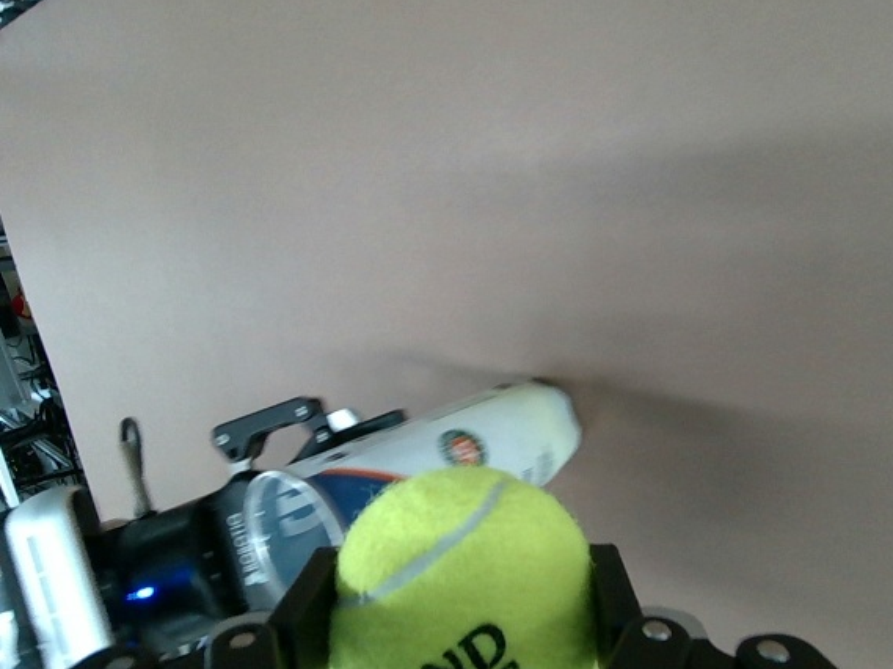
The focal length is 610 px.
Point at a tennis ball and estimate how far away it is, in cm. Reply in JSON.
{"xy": [462, 619], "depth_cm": 11.6}
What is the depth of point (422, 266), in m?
0.48
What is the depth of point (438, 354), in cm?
49.3
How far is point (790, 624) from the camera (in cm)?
36.5
